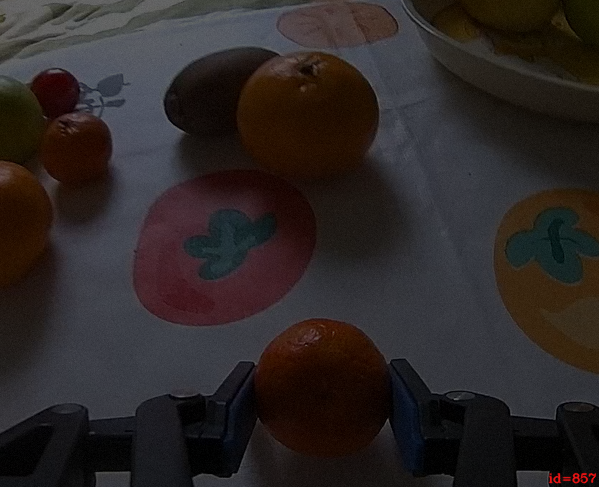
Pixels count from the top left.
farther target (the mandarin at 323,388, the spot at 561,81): the spot at 561,81
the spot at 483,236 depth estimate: 0.212 metres
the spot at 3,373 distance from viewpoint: 0.182 metres
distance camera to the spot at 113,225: 0.231 metres
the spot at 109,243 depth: 0.224 metres
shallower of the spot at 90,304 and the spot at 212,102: the spot at 90,304
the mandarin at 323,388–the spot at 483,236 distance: 0.115 metres
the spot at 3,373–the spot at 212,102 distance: 0.151 metres
